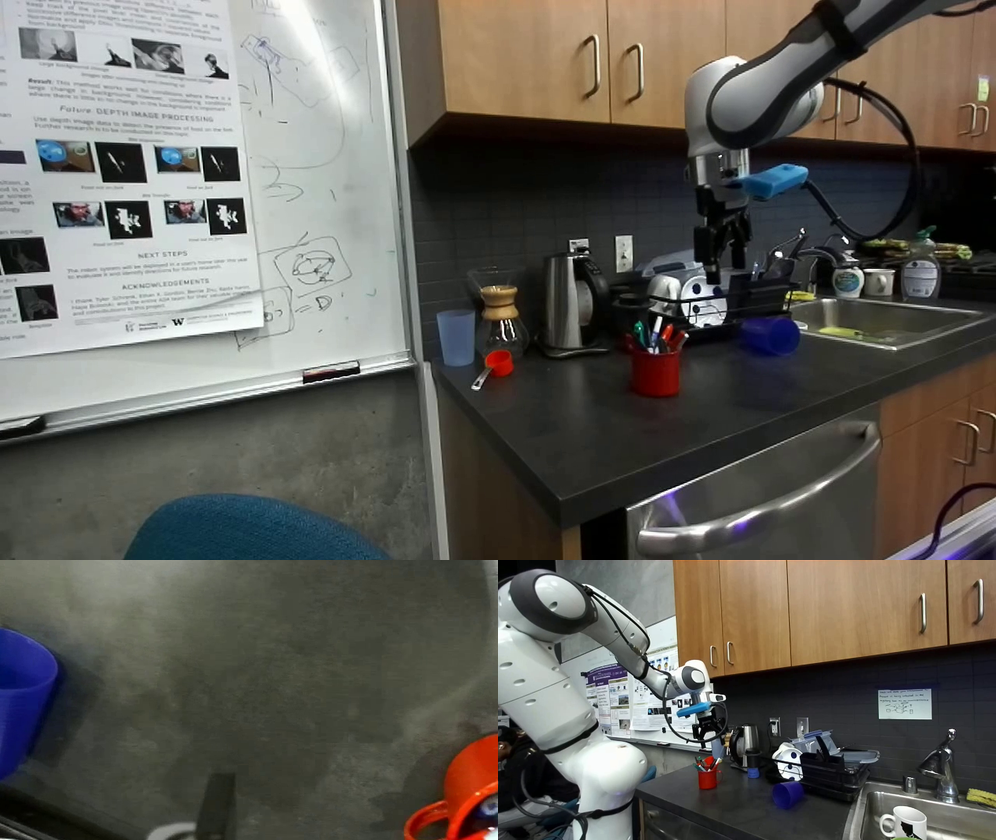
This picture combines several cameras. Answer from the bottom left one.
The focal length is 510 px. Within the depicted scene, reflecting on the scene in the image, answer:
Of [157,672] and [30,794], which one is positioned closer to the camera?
[157,672]

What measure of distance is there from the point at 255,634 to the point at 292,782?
0.378 ft

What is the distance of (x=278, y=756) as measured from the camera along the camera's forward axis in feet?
1.25

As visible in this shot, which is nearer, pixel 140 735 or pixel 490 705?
pixel 490 705

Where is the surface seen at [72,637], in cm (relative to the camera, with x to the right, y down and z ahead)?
(-13.2, -4.6, 39.9)

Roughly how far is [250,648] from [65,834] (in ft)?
0.76

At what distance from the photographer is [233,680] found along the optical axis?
14.70 inches

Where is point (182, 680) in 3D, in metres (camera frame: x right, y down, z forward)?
(-0.049, -0.014, 0.385)

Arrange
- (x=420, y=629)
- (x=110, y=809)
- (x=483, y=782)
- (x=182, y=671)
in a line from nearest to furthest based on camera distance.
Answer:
1. (x=483, y=782)
2. (x=420, y=629)
3. (x=182, y=671)
4. (x=110, y=809)

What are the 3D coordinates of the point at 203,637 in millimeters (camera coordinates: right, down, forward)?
(-32, -44, 370)

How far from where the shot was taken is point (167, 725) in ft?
1.31

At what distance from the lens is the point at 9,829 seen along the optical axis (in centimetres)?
41.9

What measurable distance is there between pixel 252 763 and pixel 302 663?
88mm

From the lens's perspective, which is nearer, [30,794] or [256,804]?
[256,804]

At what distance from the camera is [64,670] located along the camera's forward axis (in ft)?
1.34

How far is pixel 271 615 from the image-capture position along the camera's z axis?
35.2 cm

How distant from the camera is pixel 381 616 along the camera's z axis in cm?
33.2

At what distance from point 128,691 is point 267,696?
0.11 metres

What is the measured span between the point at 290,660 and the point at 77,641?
0.537 feet

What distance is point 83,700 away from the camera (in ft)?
1.36

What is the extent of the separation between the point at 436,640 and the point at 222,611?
0.478 feet

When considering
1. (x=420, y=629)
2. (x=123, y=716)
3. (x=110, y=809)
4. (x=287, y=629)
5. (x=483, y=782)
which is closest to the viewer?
(x=483, y=782)

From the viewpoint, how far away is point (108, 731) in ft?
1.36
